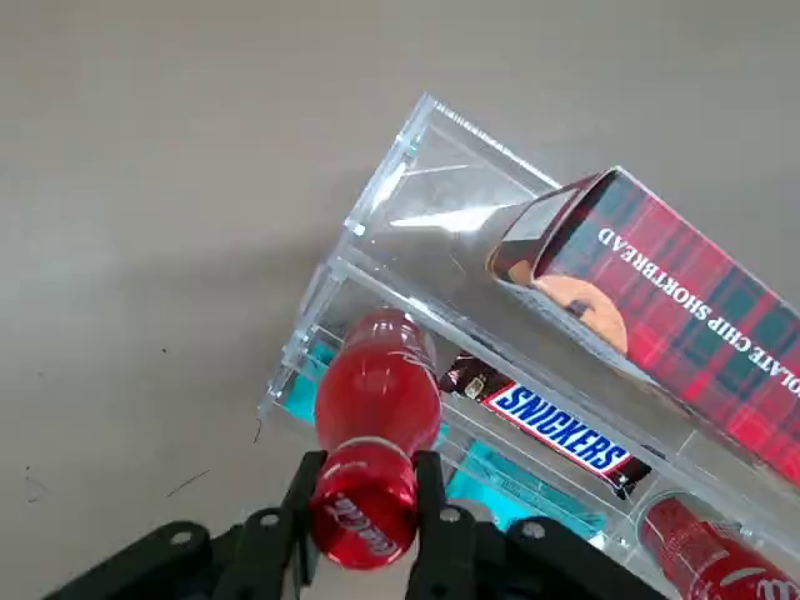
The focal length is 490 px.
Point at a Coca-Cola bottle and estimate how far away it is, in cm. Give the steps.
Position in the image: (375, 400)
Opposite edges: (317, 437), (432, 442)
Size in pixels = √((432 - 317)² + (442 - 437)²) = 115 px
Real size ≈ 4.0 cm
Depth = focal length × real size / size in pixels = 490 × 4.0 / 115 = 17.0 cm
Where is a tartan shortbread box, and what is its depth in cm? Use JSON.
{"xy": [663, 294], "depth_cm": 13.5}
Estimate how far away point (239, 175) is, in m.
0.357
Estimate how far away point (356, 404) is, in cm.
16.4
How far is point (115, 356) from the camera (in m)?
0.378
